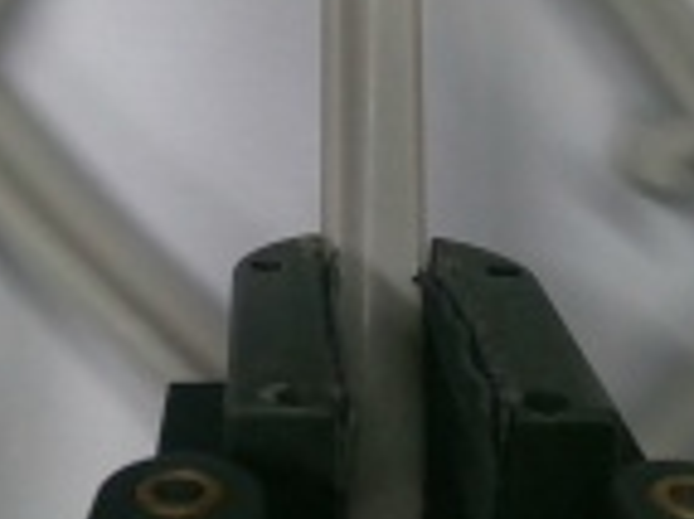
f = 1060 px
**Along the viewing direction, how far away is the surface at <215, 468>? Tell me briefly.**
7.0 cm from the camera.

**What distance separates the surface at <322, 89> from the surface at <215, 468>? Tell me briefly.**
Just about 7.0 cm.

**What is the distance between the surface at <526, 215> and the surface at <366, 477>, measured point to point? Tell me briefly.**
approx 5.7 cm

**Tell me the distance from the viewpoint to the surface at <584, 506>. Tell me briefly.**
Close to 7.2 cm.

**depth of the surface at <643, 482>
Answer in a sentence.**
The camera is 7.0 cm from the surface at <643, 482>.

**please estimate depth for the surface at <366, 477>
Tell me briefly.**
Depth: 9.2 cm.

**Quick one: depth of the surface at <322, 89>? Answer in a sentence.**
It's 13.0 cm away.

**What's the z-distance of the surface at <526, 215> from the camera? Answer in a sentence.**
Its depth is about 14.0 cm.

